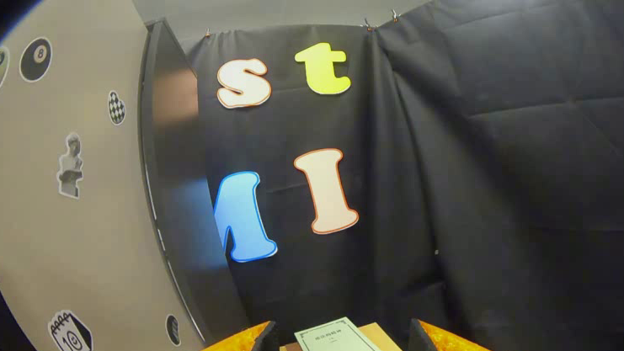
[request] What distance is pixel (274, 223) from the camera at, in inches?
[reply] 32.1
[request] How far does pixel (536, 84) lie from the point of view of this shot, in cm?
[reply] 48.1
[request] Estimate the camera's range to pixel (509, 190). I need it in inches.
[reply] 23.0
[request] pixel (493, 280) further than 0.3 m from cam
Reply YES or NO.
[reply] YES
